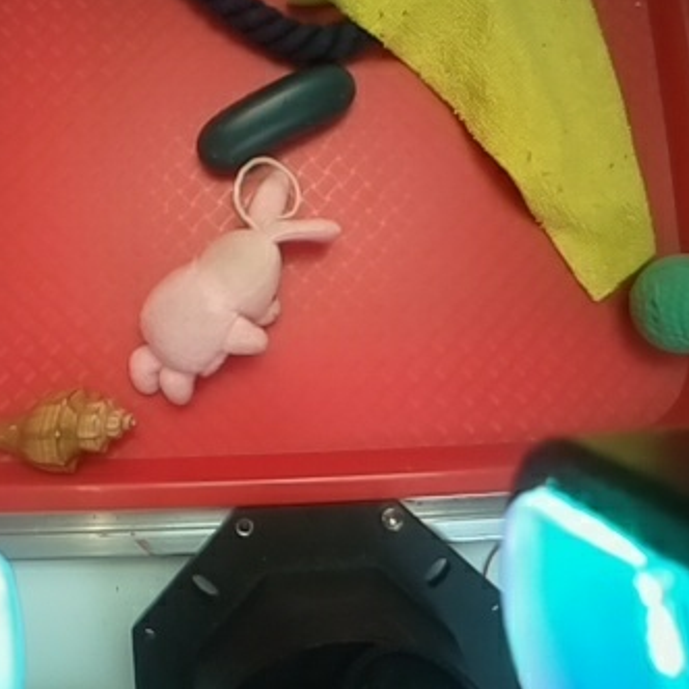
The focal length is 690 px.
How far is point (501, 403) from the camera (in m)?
0.309
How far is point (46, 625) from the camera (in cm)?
30.7
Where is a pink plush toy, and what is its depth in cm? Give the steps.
Pixel: (221, 299)
Opposite edges: (156, 393), (301, 191)
Apparent size = sqrt((301 - 156)^2 + (393 - 191)^2) = 249 px
Actual size: about 11.3 cm
Depth = focal length * actual size / apparent size = 690 * 11.3 / 249 = 31.3 cm
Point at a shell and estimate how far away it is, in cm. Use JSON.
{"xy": [52, 430], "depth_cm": 28.8}
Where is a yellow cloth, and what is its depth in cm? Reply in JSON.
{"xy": [526, 102], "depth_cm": 30.9}
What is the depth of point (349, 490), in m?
0.289
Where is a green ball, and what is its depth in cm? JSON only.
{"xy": [681, 304], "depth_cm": 28.6}
